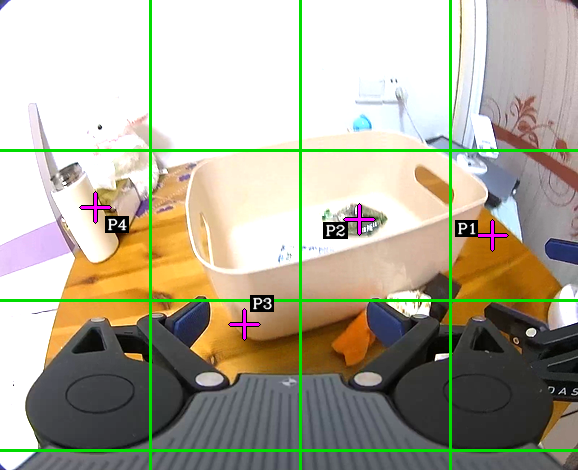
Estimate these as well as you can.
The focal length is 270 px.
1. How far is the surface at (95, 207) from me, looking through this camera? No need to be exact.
Approximately 320 millimeters
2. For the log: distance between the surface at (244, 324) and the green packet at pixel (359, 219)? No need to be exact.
Approximately 211 millimeters
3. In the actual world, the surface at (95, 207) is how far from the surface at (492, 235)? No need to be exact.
Approximately 616 millimeters
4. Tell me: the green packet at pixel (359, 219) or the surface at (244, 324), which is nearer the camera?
The surface at (244, 324)
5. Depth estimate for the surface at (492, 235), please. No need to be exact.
Approximately 347 millimeters
